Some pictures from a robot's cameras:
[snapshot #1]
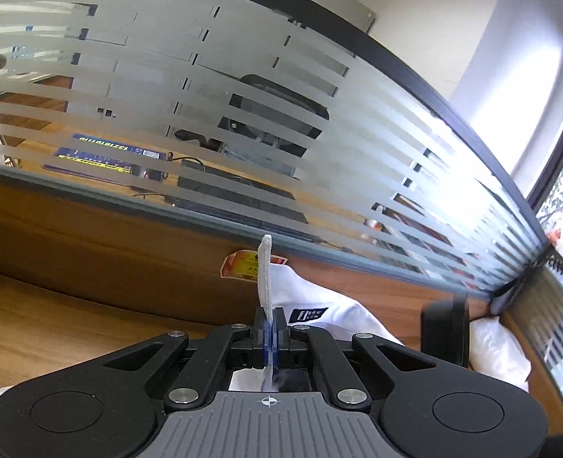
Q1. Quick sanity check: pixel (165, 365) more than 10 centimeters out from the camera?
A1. No

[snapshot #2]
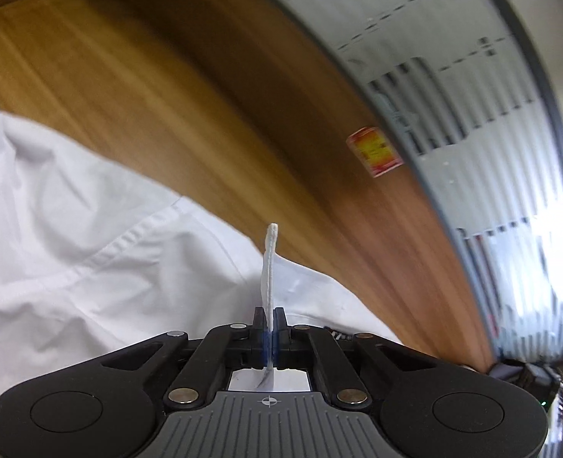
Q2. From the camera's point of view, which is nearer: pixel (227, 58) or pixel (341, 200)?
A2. Pixel (227, 58)

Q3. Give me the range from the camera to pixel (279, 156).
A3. 35.2 centimeters

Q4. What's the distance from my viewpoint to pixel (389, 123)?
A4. 31.1 centimeters

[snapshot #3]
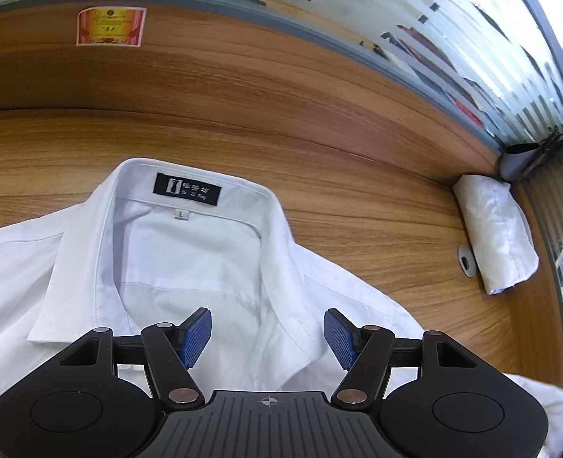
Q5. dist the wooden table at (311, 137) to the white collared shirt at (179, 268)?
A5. 21.9 centimeters

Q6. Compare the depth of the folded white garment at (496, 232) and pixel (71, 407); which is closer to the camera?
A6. Pixel (71, 407)

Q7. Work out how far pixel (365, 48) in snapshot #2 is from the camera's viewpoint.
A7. 27.4 centimeters

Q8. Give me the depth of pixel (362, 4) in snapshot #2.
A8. 24.0 centimeters

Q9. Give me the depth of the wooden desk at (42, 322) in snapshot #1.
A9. 19.5 centimeters

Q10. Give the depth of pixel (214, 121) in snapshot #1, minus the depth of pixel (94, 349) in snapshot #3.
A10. 13.0 centimeters

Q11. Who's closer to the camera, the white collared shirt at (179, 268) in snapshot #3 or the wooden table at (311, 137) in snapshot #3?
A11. The white collared shirt

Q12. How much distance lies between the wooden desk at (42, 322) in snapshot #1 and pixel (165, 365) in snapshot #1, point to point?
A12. 24.8 centimeters

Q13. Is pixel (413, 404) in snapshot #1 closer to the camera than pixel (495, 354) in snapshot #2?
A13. Yes

